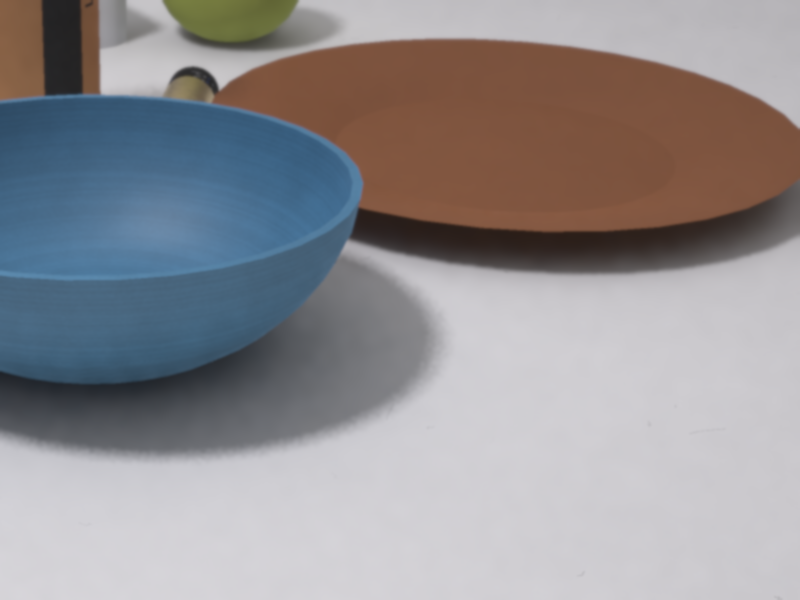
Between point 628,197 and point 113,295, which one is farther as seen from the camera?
point 628,197

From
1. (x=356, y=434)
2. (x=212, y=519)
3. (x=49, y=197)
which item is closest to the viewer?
(x=212, y=519)

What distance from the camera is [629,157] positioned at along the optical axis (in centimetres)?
70.8

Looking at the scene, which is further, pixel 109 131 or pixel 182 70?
pixel 182 70

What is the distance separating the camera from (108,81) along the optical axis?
30.64 inches

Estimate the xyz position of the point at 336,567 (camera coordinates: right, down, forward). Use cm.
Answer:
(-1.5, 6.4, 43.3)

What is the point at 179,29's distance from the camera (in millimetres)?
859

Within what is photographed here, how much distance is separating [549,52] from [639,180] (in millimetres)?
134

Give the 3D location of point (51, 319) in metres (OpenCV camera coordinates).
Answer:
(-0.090, 0.005, 0.463)

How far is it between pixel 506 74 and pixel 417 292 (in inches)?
8.73

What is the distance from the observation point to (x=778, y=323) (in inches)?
22.75

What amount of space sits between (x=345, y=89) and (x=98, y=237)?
19.4 centimetres

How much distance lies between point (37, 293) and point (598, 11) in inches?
20.92

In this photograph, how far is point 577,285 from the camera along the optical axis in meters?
0.60

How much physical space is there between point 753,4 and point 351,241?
1.367 ft

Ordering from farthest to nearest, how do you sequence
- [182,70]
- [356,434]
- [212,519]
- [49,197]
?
1. [182,70]
2. [49,197]
3. [356,434]
4. [212,519]

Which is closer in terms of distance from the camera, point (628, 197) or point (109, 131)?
point (109, 131)

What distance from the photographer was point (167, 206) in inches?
23.31

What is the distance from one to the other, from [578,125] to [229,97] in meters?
0.14

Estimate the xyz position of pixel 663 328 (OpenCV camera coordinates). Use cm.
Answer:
(8.3, 0.9, 57.0)

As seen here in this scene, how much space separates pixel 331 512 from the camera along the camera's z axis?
1.497 ft

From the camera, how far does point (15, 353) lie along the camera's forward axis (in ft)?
1.57

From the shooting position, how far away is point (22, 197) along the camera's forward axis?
58.5cm
